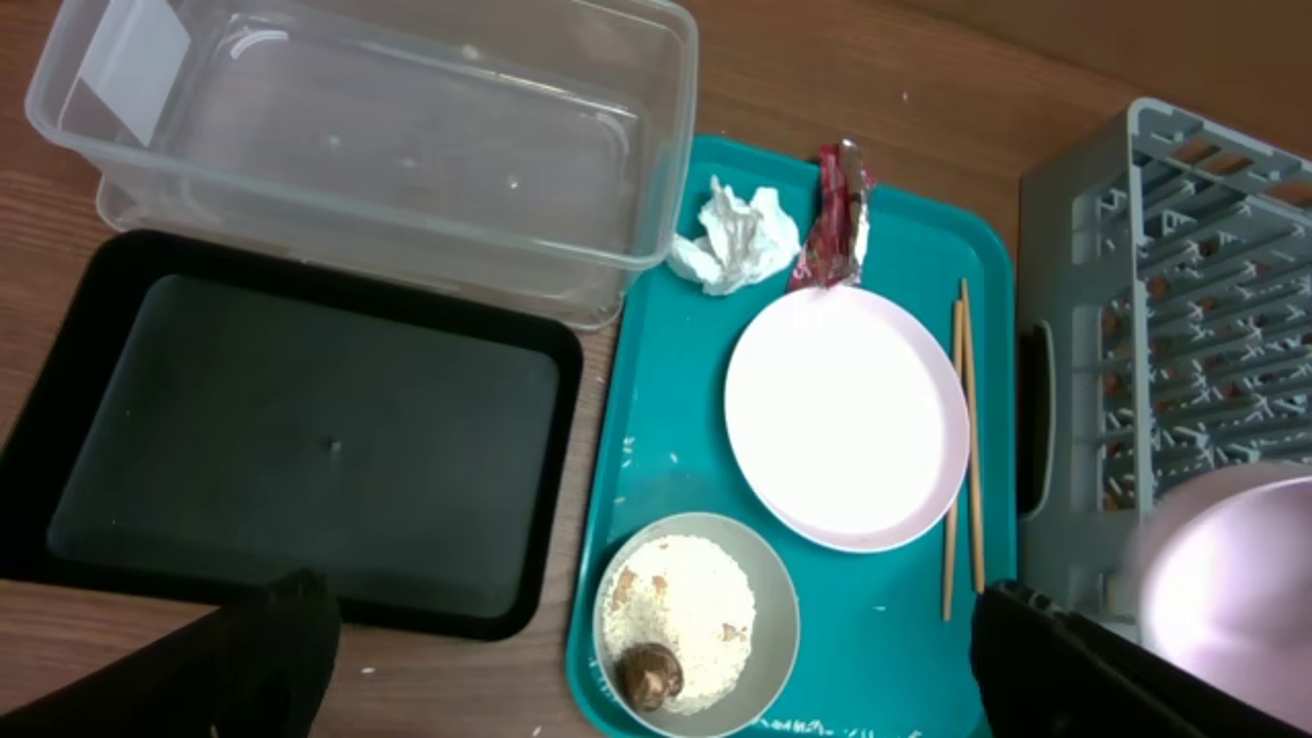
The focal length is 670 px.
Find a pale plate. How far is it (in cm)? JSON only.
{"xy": [845, 400], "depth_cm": 47.9}
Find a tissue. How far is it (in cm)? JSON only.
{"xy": [749, 247], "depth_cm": 45.8}
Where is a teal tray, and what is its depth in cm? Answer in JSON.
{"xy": [882, 685], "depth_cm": 43.0}
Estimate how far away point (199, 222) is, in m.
0.39
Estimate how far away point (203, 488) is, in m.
0.37
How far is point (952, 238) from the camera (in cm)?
54.4
